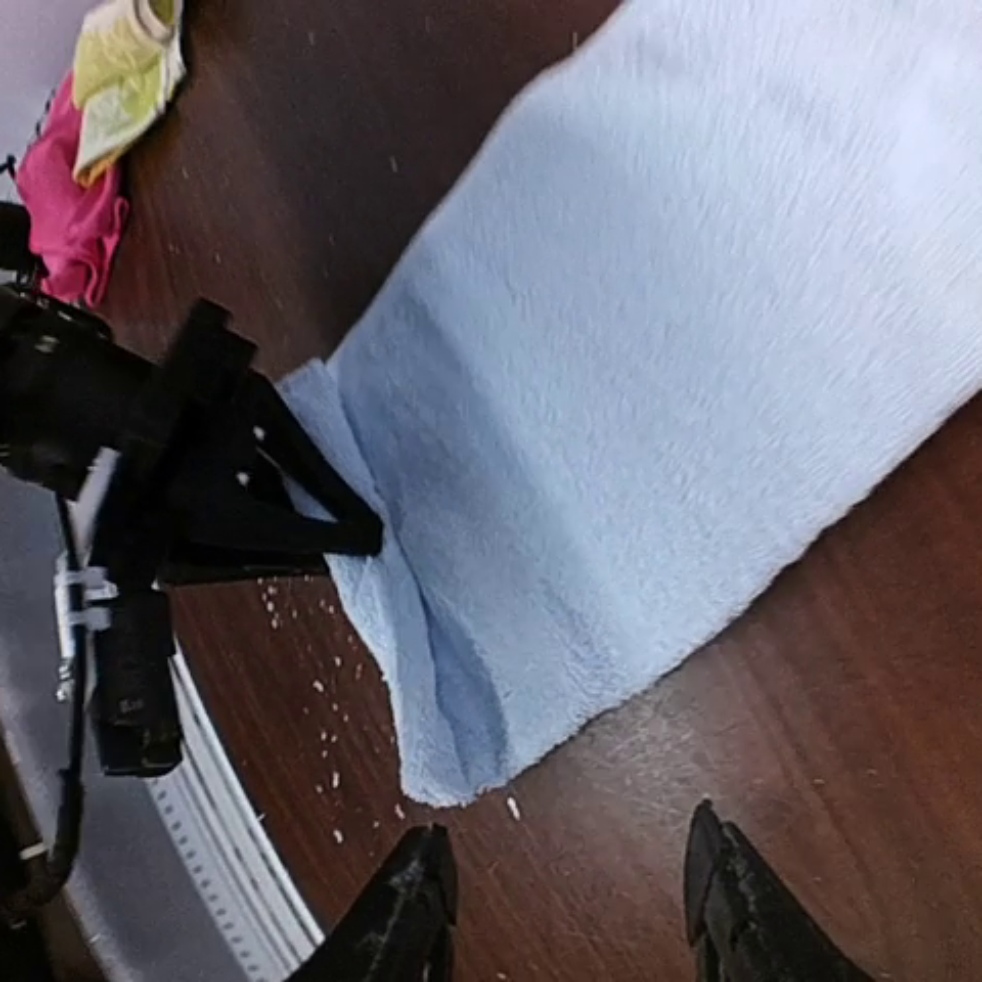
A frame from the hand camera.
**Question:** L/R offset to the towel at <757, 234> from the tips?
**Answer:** 58 mm to the right

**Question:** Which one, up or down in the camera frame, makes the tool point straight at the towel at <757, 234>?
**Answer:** up

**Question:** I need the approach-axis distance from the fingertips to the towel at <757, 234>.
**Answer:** about 150 mm

